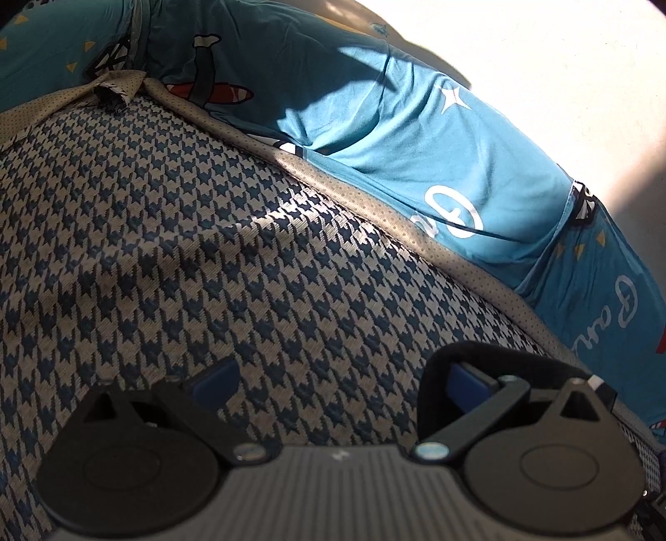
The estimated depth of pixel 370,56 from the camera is 28 cm.
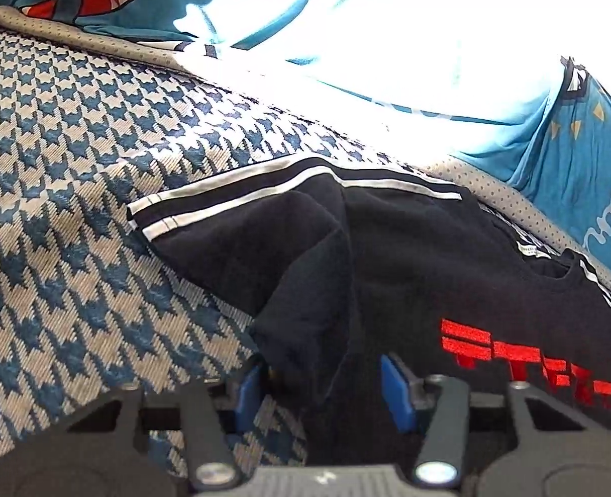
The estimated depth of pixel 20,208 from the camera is 15 cm.
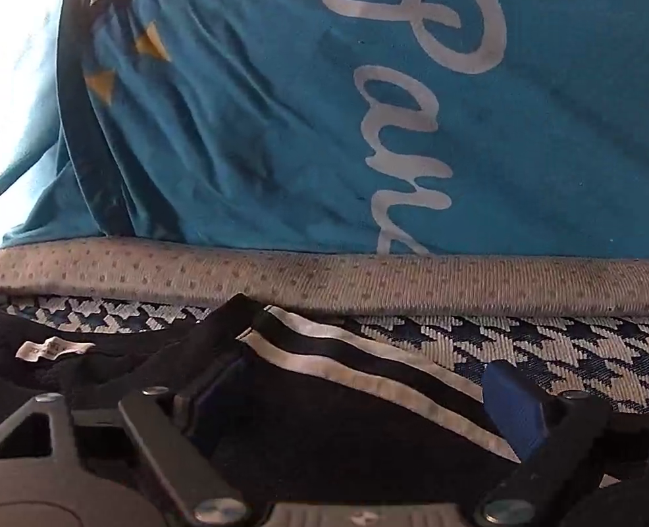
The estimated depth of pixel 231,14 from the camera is 21 cm.
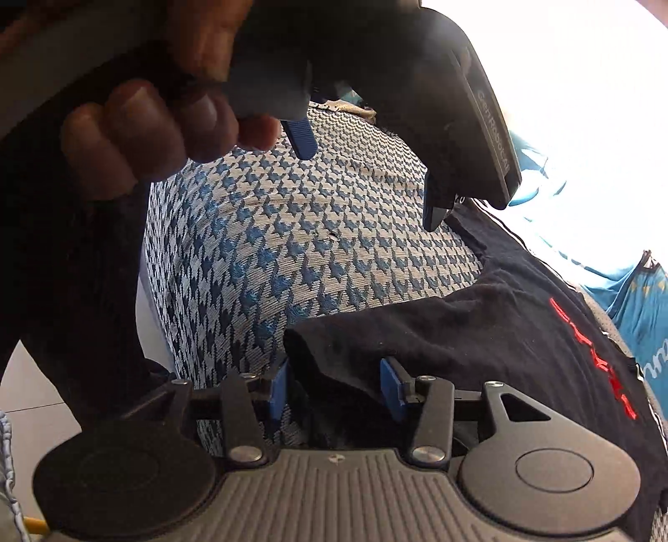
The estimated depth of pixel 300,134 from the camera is 19 cm.
